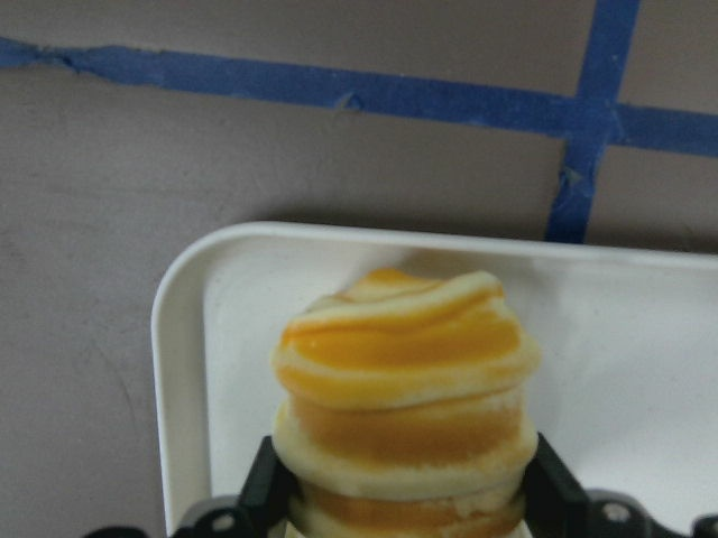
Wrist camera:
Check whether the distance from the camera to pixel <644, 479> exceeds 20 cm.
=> no
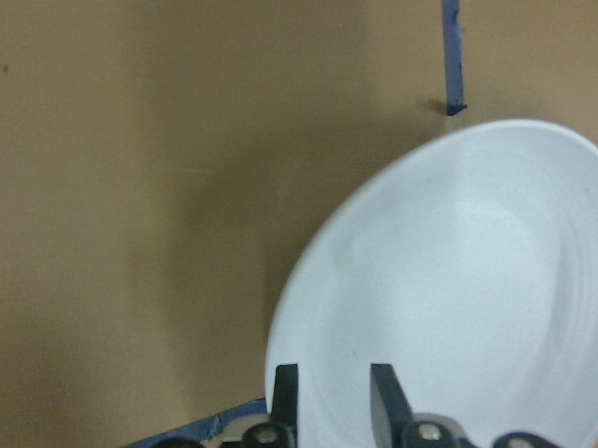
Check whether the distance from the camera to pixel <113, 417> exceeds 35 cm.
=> no
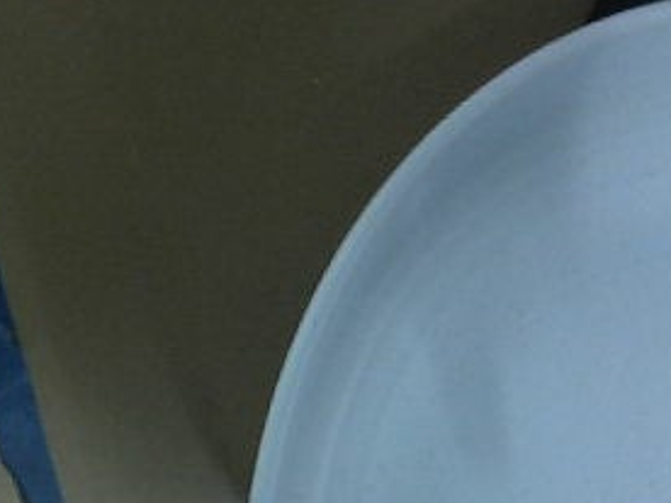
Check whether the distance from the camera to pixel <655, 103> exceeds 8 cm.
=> yes
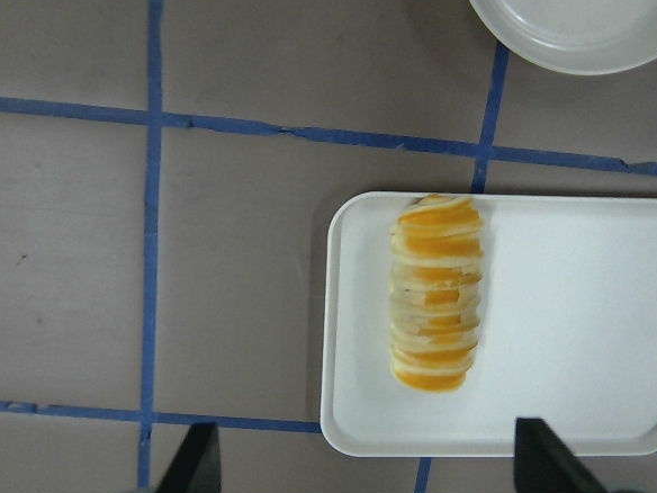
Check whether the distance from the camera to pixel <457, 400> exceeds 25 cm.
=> yes
